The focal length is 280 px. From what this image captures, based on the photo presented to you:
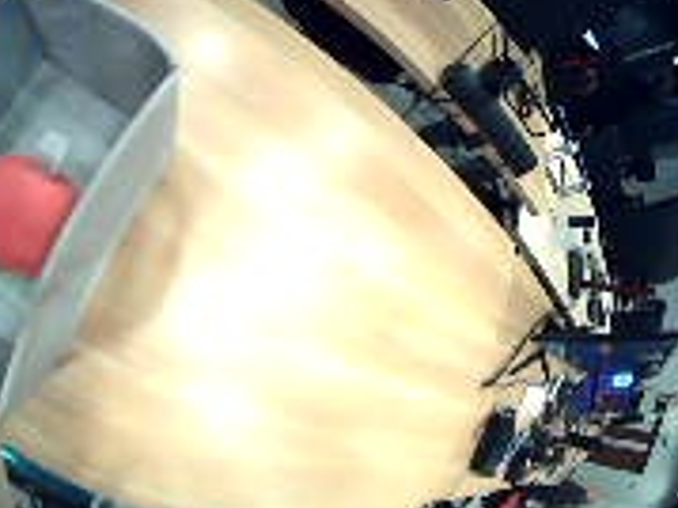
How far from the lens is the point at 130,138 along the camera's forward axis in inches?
5.75

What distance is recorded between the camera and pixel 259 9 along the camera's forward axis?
1.099 ft

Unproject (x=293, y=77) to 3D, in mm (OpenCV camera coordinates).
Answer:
(-66, -266, 371)

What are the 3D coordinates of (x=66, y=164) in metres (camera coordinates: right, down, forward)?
(-0.308, -0.087, 0.219)

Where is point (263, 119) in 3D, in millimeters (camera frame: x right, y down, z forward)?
(-104, -183, 350)

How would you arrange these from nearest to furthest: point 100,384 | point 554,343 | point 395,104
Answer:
point 100,384, point 554,343, point 395,104

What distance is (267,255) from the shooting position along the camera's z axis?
1.178ft

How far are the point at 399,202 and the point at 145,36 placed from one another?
0.427 metres

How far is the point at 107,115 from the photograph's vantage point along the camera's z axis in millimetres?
237

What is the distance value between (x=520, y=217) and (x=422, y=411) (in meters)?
0.632

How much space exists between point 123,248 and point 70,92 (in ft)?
0.674

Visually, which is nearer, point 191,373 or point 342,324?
point 191,373

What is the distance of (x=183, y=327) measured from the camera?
306 mm

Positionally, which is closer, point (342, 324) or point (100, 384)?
point (100, 384)

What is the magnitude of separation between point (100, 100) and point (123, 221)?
0.157 meters

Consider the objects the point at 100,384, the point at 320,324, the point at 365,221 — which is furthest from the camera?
the point at 365,221

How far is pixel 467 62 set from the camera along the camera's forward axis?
51.2 centimetres

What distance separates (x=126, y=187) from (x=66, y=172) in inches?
4.99

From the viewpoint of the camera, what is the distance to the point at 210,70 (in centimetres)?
30.6

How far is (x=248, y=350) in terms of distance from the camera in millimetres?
347

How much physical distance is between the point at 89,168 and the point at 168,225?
117 millimetres

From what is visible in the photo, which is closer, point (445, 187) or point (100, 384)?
point (100, 384)

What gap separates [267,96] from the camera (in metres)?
0.351
